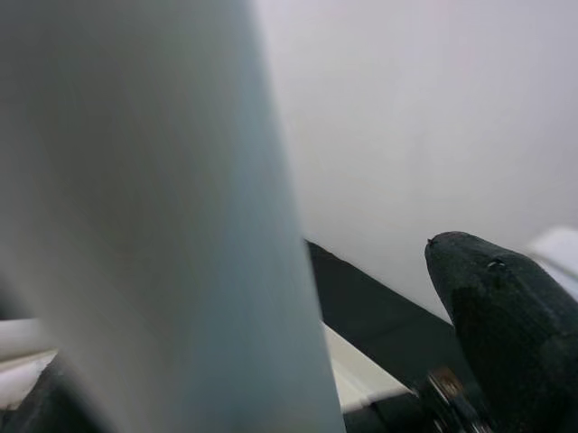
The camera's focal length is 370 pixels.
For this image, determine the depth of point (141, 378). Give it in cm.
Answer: 7.0 cm
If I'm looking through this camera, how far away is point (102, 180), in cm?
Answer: 8.9 cm
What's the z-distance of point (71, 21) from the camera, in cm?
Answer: 8.8 cm
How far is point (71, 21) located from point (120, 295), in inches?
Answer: 2.7 in
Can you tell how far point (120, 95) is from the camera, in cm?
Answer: 9.1 cm
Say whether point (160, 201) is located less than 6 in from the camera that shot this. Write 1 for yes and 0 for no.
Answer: 1
